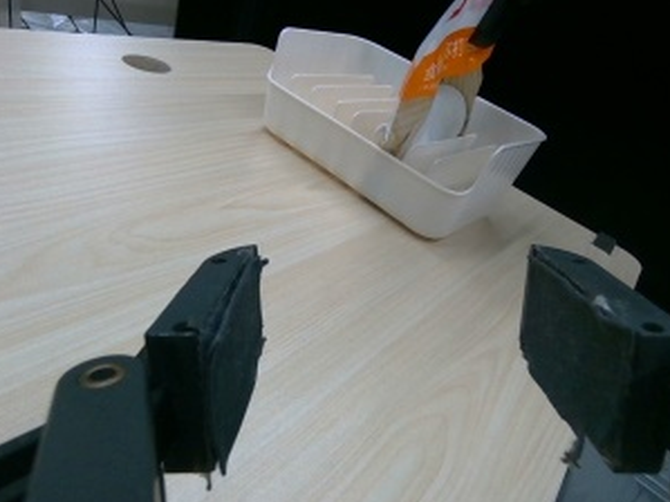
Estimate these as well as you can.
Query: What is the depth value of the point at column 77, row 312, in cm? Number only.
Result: 23.3
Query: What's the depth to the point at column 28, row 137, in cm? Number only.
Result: 33.8
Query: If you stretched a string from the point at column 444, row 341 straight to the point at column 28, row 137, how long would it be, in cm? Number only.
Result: 31.1
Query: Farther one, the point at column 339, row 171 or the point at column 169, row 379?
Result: point at column 339, row 171
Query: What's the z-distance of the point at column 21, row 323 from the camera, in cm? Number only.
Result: 21.9
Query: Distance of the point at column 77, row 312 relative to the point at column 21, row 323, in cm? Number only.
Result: 2.2
